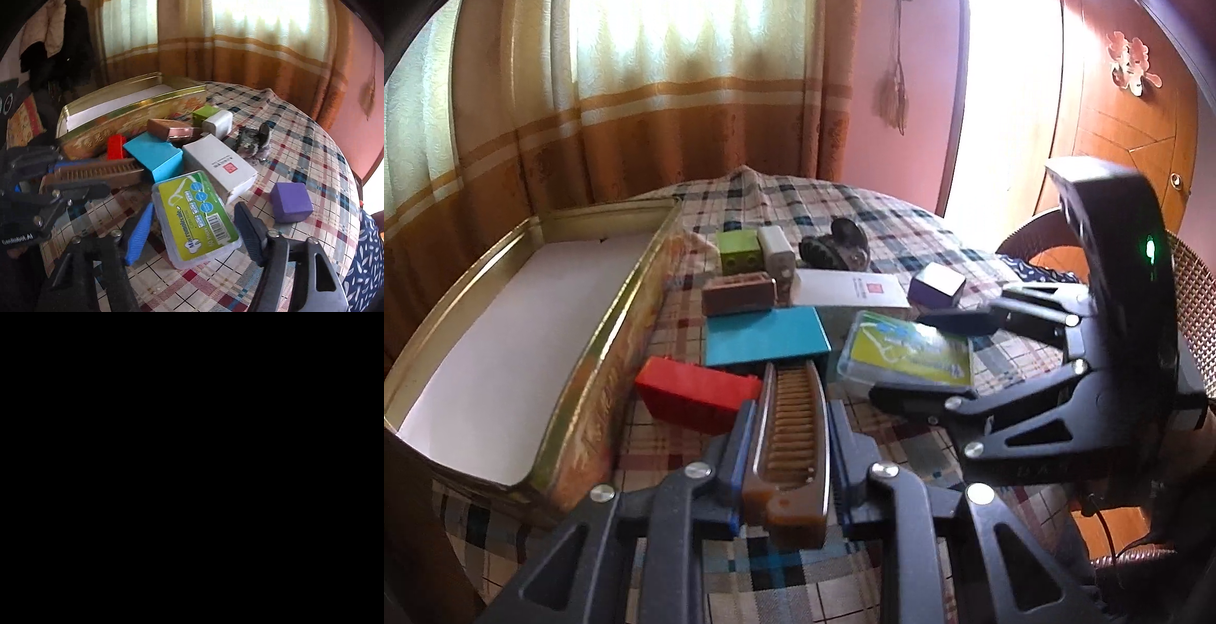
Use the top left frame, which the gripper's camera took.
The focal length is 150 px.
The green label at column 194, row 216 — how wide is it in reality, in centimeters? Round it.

4 centimeters

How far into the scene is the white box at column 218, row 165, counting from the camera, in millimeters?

141 millimeters

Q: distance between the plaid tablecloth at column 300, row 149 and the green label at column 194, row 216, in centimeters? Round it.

21 centimeters

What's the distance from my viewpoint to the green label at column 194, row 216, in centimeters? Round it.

11 centimeters

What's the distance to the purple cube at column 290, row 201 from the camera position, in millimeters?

114 millimeters

